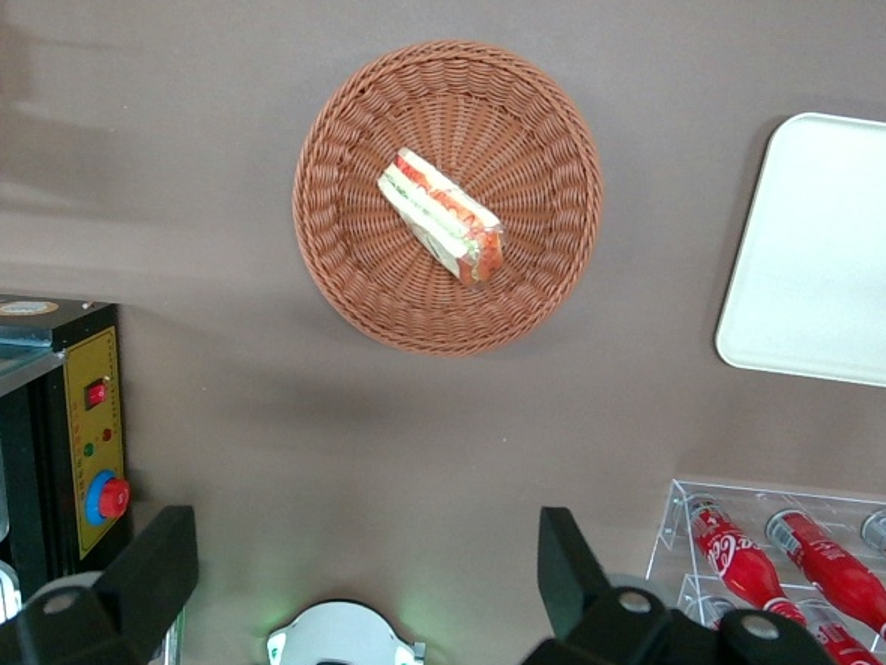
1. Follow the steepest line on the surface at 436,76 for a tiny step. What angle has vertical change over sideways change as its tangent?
approximately 55 degrees
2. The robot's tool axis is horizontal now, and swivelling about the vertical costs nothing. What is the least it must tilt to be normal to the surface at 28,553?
approximately 78 degrees
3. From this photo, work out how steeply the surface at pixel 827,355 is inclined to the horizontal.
approximately 1 degree
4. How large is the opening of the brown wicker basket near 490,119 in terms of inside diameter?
approximately 27.4 cm
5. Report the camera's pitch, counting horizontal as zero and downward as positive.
approximately 75 degrees
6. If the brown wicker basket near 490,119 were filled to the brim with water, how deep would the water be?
approximately 4.8 cm
